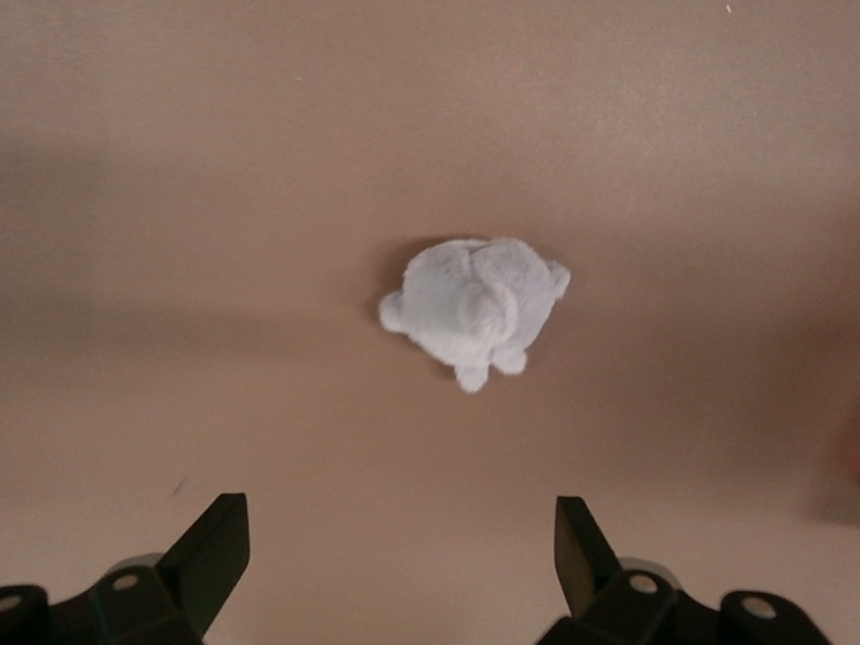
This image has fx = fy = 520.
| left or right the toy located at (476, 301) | right |
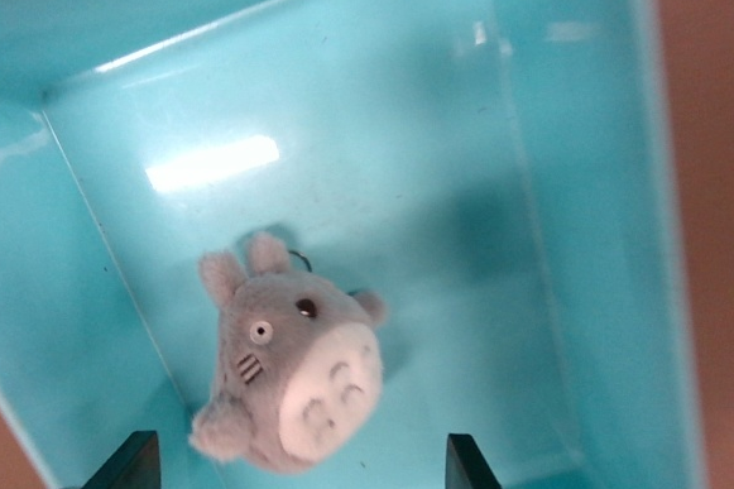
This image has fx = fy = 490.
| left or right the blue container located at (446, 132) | right |
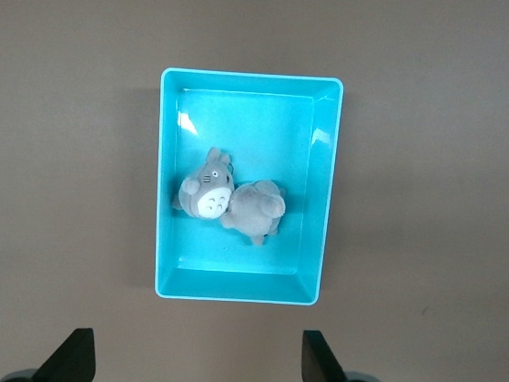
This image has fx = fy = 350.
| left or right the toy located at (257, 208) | right |
